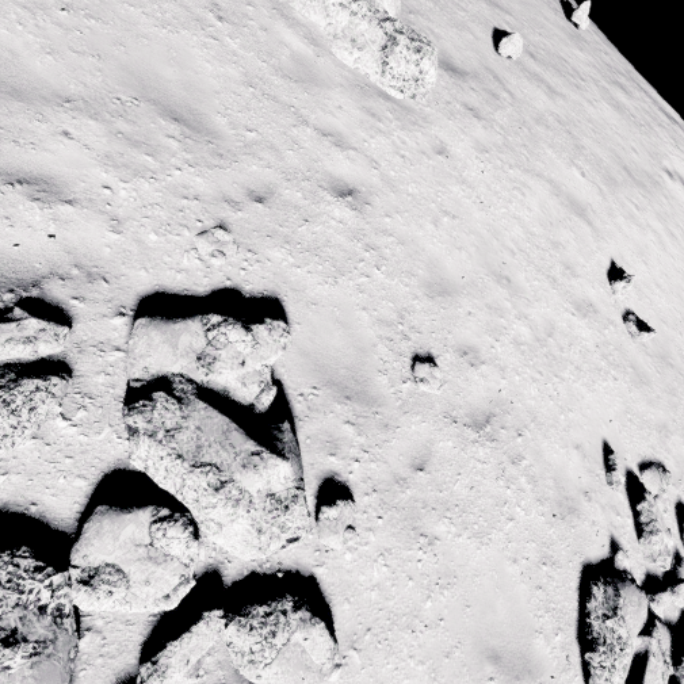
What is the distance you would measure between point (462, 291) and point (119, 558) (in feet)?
19.8

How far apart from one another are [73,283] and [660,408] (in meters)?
11.2

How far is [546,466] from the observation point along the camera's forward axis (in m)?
6.87

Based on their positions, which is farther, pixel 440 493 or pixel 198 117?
pixel 198 117

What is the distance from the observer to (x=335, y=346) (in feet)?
18.6

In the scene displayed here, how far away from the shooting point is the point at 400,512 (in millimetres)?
5233

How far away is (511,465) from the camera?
6.48 metres

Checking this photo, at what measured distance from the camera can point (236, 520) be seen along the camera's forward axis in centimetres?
393

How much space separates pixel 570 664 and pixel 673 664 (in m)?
2.57

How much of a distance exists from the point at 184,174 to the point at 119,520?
13.1ft

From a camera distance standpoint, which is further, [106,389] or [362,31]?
[362,31]

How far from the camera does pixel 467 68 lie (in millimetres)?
10352

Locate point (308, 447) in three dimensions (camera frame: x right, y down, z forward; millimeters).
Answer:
(-374, 1228, 4969)

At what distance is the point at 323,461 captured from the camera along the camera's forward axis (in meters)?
4.99

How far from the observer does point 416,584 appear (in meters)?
4.97

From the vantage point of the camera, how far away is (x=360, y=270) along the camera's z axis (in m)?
6.37

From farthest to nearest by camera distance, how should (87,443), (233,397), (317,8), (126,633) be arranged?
(317,8), (233,397), (87,443), (126,633)

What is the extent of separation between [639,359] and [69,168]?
438 inches

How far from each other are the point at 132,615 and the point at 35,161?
4467mm

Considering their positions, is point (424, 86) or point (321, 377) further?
point (424, 86)

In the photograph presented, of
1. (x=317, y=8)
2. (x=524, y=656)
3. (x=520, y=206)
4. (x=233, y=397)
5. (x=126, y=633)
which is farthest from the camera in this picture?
(x=520, y=206)

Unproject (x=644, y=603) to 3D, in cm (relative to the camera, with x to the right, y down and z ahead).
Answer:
(494, 428, 653)

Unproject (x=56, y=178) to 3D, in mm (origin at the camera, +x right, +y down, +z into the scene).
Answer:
(-2920, -1669, 4788)
